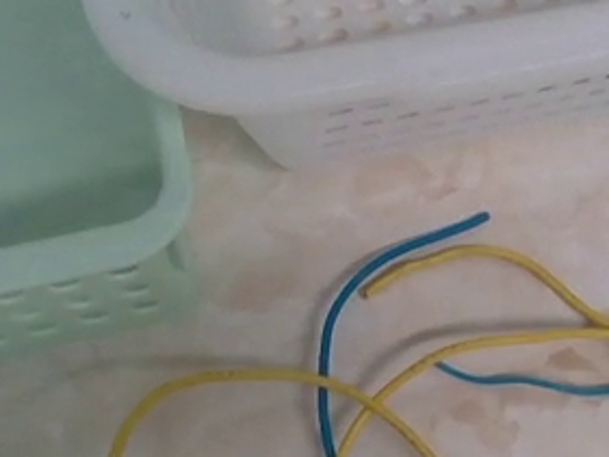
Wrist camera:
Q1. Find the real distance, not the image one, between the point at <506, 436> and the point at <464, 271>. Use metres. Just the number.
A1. 0.055

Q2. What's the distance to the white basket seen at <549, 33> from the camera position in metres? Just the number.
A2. 0.185

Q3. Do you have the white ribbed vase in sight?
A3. Nope.

